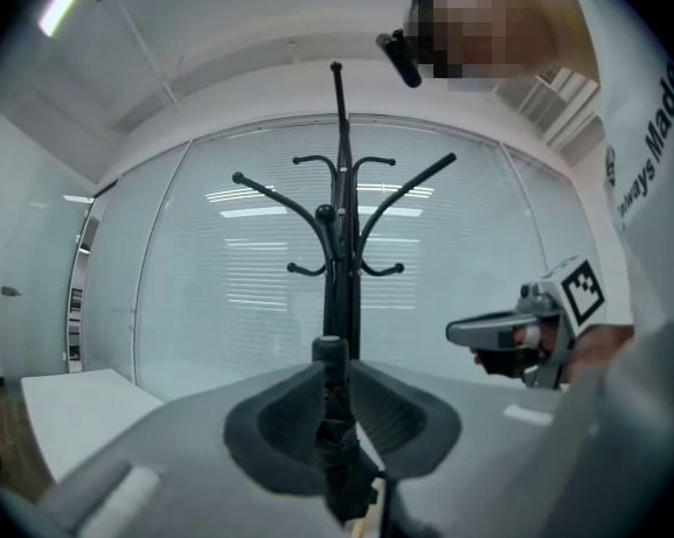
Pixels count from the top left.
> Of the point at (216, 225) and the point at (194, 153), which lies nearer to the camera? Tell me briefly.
The point at (216, 225) is closer to the camera.
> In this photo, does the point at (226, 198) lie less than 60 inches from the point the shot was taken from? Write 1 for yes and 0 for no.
1
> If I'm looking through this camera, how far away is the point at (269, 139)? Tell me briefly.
41.4 inches, roughly.
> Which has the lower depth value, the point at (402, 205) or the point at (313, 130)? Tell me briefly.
The nearer one is the point at (402, 205).
